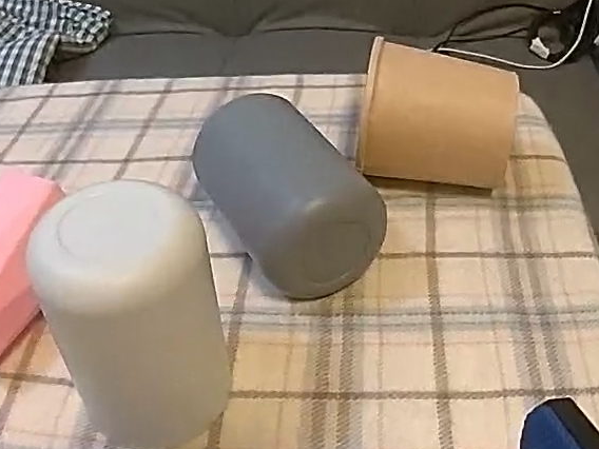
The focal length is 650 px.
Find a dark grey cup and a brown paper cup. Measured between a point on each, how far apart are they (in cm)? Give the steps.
Dark grey cup: pixel (309, 221), depth ≈ 29.6 cm
Brown paper cup: pixel (439, 117), depth ≈ 34.8 cm
Offset in the image plane ≈ 9.6 cm
Depth offset = 34.8 − 29.6 = 5.2 cm
Straight-line distance = √(offset in the image plane² + depth offset²) = √(9.6² + 5.2²) = 10.9 cm
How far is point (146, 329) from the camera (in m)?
0.23
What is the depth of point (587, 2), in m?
0.90
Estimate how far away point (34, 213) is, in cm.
31.7
